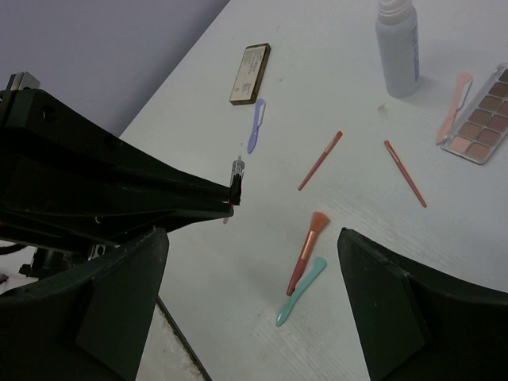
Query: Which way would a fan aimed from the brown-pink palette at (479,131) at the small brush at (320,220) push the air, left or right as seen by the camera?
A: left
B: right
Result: A
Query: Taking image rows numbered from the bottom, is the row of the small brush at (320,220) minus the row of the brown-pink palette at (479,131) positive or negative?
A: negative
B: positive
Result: A
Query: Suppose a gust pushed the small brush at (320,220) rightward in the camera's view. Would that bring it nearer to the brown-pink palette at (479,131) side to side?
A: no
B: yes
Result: B
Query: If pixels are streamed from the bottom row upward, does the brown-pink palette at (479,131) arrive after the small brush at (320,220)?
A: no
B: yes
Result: B
